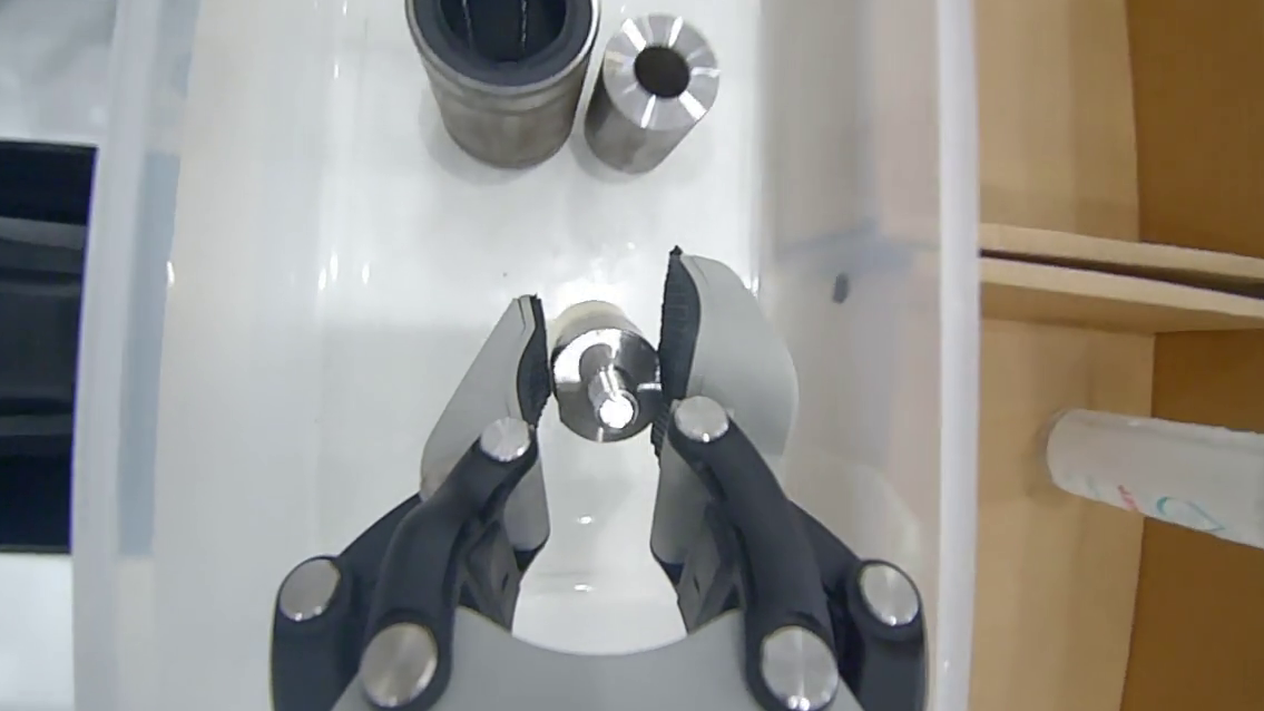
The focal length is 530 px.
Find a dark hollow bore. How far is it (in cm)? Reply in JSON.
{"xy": [664, 74], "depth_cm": 17.4}
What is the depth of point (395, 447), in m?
0.199
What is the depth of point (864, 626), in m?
0.066
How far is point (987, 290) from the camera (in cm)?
17.6
